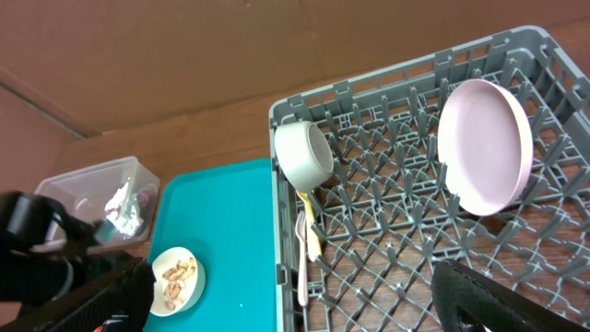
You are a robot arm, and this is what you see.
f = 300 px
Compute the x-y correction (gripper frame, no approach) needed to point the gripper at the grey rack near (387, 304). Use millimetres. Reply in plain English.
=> To line the gripper up with the grey rack near (387, 304) in its own frame, it should move 141 mm right and 304 mm down.
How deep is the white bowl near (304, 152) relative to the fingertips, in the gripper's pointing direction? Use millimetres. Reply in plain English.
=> Looking down the gripper's axis, the fingertips are behind the white bowl near (304, 152) by 329 mm.
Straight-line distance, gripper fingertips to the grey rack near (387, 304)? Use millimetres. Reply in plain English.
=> The grey rack near (387, 304) sits 417 mm from the gripper's fingertips.
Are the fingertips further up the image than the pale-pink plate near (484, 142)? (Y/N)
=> N.
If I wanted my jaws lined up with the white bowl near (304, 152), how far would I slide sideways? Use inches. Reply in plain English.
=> Measured left/right from the fingertips, the white bowl near (304, 152) sits 0.6 in right.
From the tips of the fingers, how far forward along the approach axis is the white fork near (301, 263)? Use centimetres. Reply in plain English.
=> The fingertips would draw level with the white fork near (301, 263) after a forward move of 31.3 cm.
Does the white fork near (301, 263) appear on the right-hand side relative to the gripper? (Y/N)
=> Y
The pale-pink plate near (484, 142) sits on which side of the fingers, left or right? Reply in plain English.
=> To bring the tool in line with the pale-pink plate near (484, 142), nudge it right.
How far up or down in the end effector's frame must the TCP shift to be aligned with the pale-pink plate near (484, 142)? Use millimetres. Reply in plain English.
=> For the arm to point straight at the pale-pink plate near (484, 142), its up/down shift in gripper coordinates is 73 mm down.
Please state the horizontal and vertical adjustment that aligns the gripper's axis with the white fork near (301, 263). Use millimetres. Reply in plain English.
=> The sideways and vertical offset from the gripper's axis to the white fork near (301, 263) is 14 mm right and 284 mm down.
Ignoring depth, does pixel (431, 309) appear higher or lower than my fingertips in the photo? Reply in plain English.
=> Pixel (431, 309) is lower in the photo.
